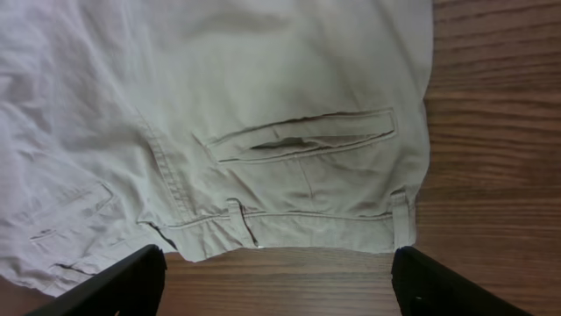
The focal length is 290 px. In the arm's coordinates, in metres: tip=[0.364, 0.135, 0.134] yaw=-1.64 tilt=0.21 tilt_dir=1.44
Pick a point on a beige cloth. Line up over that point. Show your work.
Beige cloth: pixel (213, 121)
Going straight down, the gripper lands at: (316, 129)
Gap right in the image: about -0.087 m
Gap up in the image: about 0.001 m
Image right, in the arm's axes = (cos(yaw), sin(yaw)) = (cos(-1.64), sin(-1.64)) = (-0.069, -0.998)
Image up, in the arm's axes = (-sin(yaw), cos(yaw)) = (0.998, -0.069)
Move = gap right * image right + gap up * image up = -0.087 * (-0.069, -0.998) + 0.001 * (0.998, -0.069) = (0.007, 0.087) m
New position = tip + move = (0.364, 0.135) + (0.007, 0.087) = (0.371, 0.222) m
Length of the move = sqrt(0.007^2 + 0.087^2) = 0.087 m
Lined up already (within 0.02 m)? 0.087 >= 0.02, so no
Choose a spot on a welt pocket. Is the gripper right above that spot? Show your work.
Welt pocket: pixel (337, 132)
Going straight down, the gripper lands at: (316, 129)
Gap right in the image: about 0.016 m
Gap up in the image: about -0.001 m
Image right, in the arm's axes = (cos(yaw), sin(yaw)) = (cos(-1.64), sin(-1.64)) = (-0.069, -0.998)
Image up, in the arm's axes = (-sin(yaw), cos(yaw)) = (0.998, -0.069)
Move = gap right * image right + gap up * image up = 0.016 * (-0.069, -0.998) + (-0.001) * (0.998, -0.069) = (-0.002, -0.016) m
New position = tip + move = (0.364, 0.135) + (-0.002, -0.016) = (0.362, 0.119) m
Length of the move = sqrt((-0.002)^2 + (-0.016)^2) = 0.016 m
Lined up (within 0.02 m)? 0.016 < 0.02, so yes
